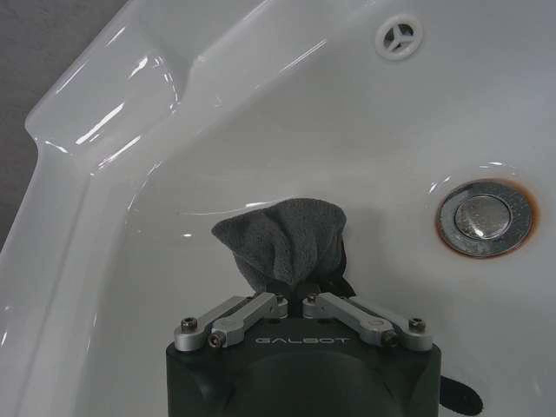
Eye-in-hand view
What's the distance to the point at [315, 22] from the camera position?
23.9 cm

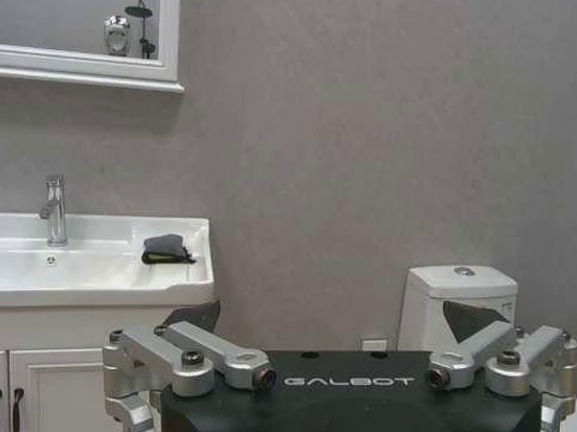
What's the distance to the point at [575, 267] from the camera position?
136.0 cm

